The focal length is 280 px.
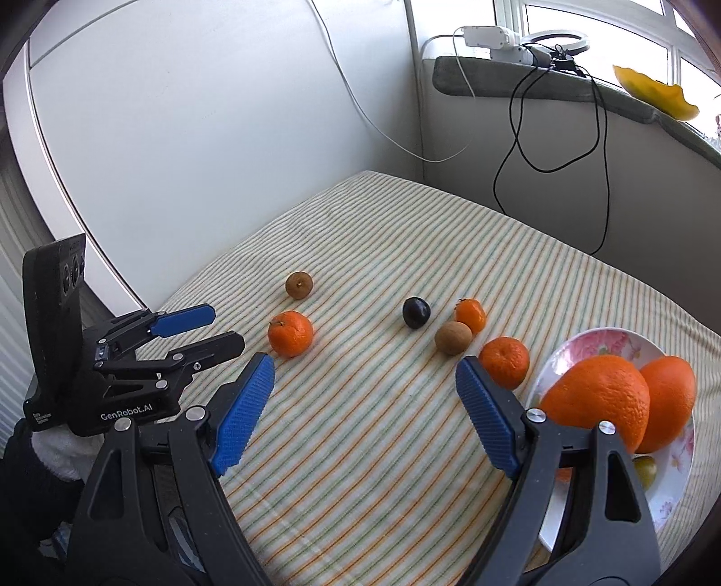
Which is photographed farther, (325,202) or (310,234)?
(325,202)

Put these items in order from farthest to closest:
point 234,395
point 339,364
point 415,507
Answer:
1. point 339,364
2. point 415,507
3. point 234,395

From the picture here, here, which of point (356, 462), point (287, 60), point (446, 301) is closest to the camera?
point (356, 462)

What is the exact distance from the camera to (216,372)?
22.5 cm

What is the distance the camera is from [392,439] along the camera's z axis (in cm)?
16.8

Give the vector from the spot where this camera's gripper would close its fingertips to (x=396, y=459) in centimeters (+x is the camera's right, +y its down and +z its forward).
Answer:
(2.2, 7.7, 2.9)

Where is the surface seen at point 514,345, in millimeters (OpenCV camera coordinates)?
(105, 39, 167)

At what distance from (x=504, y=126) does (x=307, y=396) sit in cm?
50.2

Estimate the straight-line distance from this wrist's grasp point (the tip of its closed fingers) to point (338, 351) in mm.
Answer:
97

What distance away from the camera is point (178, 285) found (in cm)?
31.5

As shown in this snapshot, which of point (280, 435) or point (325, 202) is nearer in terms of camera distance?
point (280, 435)

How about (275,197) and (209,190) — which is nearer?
(209,190)

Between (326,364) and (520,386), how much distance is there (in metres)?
0.15

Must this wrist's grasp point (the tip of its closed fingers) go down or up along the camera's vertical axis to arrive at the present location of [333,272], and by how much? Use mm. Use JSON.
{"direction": "up", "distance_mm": 54}

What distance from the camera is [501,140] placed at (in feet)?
1.31

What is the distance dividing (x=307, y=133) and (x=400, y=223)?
20.0 centimetres

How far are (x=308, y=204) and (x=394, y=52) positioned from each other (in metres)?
0.35

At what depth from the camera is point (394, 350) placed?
8.53 inches

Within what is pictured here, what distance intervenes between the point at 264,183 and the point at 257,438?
319 mm

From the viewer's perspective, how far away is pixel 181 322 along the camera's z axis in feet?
0.64

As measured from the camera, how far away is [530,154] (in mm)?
377

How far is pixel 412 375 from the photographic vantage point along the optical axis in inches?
7.81

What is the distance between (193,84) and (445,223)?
0.35 meters

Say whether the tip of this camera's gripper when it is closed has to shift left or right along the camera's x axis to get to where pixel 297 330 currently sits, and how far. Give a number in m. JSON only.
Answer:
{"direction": "left", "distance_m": 0.052}

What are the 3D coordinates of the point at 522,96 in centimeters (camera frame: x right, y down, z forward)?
(26.0, -31.2, 31.0)

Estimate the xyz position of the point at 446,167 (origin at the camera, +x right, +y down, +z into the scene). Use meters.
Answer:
(0.180, -0.258, 0.530)

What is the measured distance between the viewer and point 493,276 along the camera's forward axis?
0.816ft
